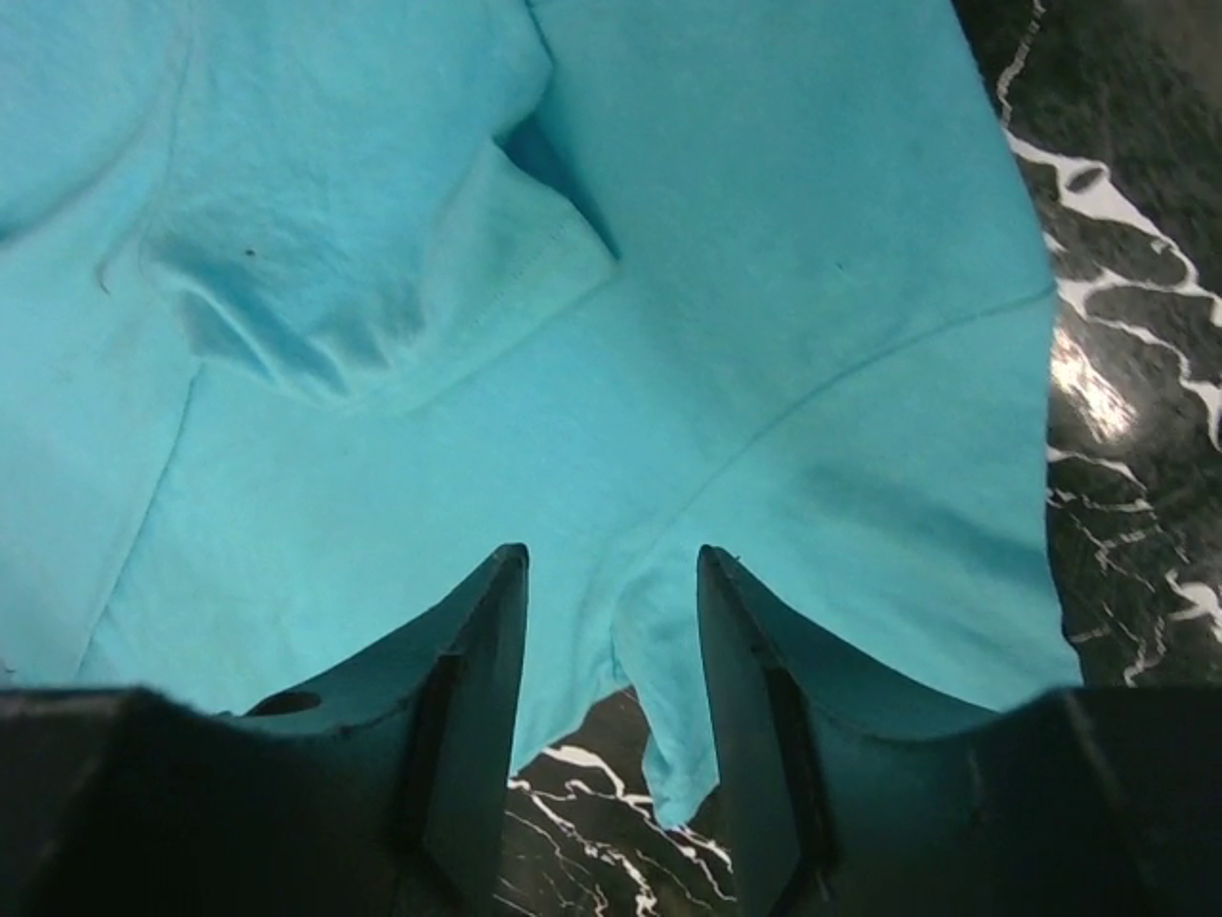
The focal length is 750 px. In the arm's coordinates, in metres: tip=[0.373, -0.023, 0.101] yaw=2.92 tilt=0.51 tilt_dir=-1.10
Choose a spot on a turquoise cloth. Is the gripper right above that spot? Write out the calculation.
Turquoise cloth: pixel (392, 367)
Where the gripper would land: (713, 396)
Offset right in the image ≈ -0.095 m
Offset up in the image ≈ 0.007 m
Image right, in the arm's axes = (cos(yaw), sin(yaw)) = (cos(2.92), sin(2.92)) = (-0.976, 0.220)
Image up, in the arm's axes = (-sin(yaw), cos(yaw)) = (-0.220, -0.976)
Move = offset right × image right + offset up × image up = -0.095 × (-0.976, 0.220) + 0.007 × (-0.220, -0.976) = (0.091, -0.028) m
Target = tip + move = (0.373, -0.023) + (0.091, -0.028) = (0.464, -0.051) m
Length of the move = √(0.091² + (-0.028)²) = 0.095 m
Lined up (within 0.02 m)? 0.095 ≥ 0.02, so no
